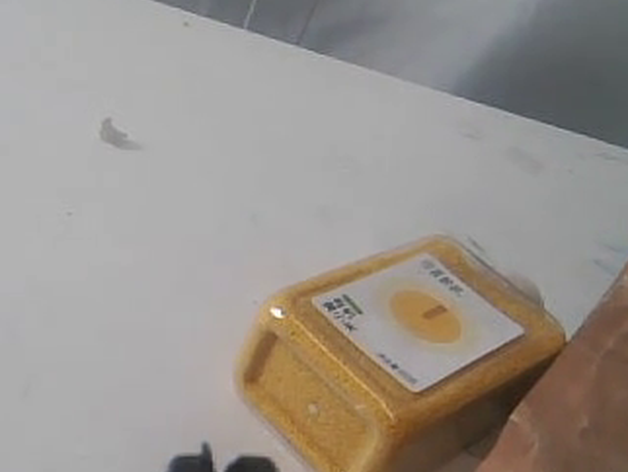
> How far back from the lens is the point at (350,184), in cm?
It's 59.6 centimeters away.
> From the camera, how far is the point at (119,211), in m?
Roughly 0.482 meters from the viewpoint.
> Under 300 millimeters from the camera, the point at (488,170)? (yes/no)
no
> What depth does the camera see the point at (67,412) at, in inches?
14.2 inches or so.
